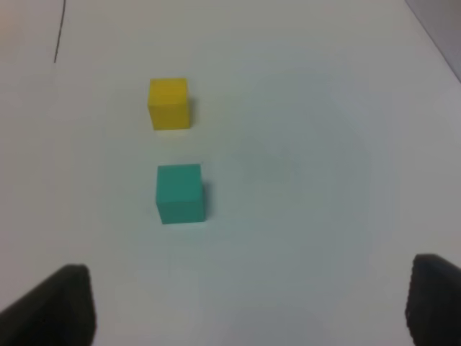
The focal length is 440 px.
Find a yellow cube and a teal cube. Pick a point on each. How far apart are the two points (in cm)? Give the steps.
Yellow cube: at (168, 95), depth ≈ 45.3 cm
Teal cube: at (180, 201), depth ≈ 37.2 cm
Difference across the image ≈ 10.6 cm
Depth difference = 45.3 - 37.2 = 8.1 cm
Straight-line distance = √(difference across the image² + depth difference²) = √(10.6² + 8.1²) = 13.3 cm
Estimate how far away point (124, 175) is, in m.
0.439
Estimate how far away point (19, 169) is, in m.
0.444
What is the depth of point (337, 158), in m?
0.452
